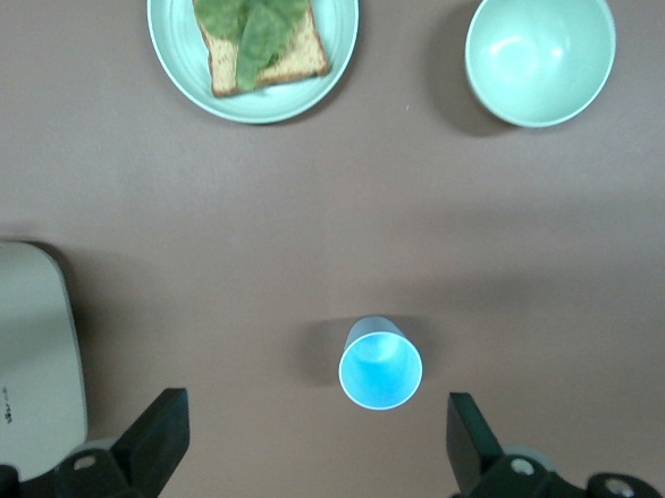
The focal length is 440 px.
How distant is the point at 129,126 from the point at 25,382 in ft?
0.856

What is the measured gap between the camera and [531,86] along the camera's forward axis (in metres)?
0.433

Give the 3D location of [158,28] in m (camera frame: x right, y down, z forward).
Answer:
(-0.167, -0.211, 0.424)

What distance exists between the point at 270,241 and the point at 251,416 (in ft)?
0.674

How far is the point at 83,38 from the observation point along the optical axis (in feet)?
1.460

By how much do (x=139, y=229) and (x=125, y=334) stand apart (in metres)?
0.119

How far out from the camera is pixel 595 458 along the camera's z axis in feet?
1.670

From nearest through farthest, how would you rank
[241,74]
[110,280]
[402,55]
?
[241,74] < [402,55] < [110,280]

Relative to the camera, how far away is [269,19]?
400mm

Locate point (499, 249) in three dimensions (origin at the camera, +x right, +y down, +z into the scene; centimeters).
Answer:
(18.2, 0.0, 47.2)

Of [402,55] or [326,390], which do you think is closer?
[402,55]

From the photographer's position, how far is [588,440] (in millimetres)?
506

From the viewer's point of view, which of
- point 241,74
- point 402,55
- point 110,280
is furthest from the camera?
point 110,280

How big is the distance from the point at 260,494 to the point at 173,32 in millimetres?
515

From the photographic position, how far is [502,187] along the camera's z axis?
18.20 inches

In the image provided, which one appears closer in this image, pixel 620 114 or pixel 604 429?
pixel 620 114

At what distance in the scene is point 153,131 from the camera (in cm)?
45.8

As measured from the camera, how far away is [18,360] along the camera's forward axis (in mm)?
390

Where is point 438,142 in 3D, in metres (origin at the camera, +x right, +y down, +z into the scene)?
(0.111, -0.112, 0.456)

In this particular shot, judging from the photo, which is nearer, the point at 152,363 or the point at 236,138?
the point at 236,138

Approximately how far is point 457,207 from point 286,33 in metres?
0.242

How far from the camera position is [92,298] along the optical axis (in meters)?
0.486

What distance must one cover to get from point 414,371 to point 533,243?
19.4cm
